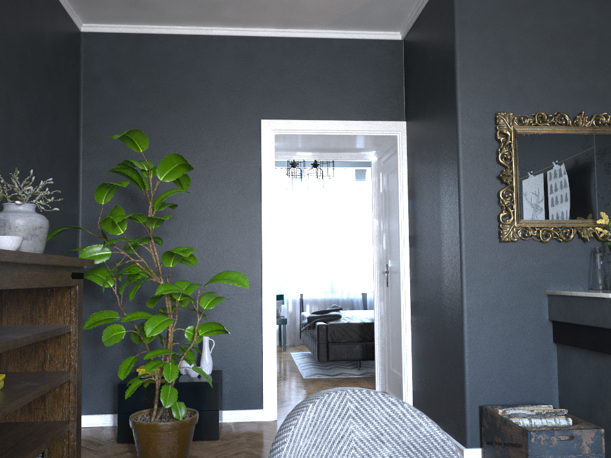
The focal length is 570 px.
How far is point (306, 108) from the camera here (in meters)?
4.49

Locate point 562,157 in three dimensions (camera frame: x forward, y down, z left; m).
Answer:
(3.43, -0.43, -1.53)

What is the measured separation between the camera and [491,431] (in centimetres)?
309

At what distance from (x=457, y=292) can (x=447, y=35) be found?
62.6 inches

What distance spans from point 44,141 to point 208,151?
1204 millimetres

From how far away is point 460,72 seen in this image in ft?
11.3

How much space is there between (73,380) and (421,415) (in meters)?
2.07

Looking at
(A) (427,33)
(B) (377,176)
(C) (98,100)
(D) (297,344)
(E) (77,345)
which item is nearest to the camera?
(E) (77,345)

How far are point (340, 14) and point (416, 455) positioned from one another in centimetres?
366

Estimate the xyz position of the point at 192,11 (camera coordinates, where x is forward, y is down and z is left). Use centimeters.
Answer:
(418, -158, 82)

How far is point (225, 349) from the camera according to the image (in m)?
4.28

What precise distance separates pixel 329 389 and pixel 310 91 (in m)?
3.51

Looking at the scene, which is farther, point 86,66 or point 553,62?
point 86,66

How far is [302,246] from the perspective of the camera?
900 cm

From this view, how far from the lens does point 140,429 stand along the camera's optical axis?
302 cm

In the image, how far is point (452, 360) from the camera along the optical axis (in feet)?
11.4

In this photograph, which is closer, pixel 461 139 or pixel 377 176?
pixel 461 139

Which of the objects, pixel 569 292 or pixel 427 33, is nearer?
pixel 569 292

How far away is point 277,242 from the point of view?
893 cm

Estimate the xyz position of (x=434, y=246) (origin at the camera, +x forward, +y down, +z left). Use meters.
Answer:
(3.82, 0.12, -0.86)

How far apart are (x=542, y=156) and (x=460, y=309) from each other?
1028mm

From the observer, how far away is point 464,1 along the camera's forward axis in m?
3.47

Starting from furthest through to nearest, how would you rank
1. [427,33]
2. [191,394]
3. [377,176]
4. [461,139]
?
[377,176] → [427,33] → [191,394] → [461,139]
